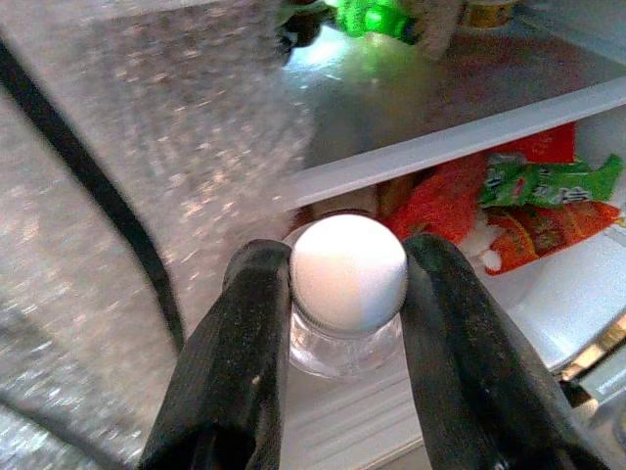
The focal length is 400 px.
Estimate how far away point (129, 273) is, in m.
0.155
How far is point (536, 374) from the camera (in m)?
0.060
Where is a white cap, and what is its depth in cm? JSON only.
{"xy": [348, 261], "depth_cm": 9.2}
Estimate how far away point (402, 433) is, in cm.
65.1
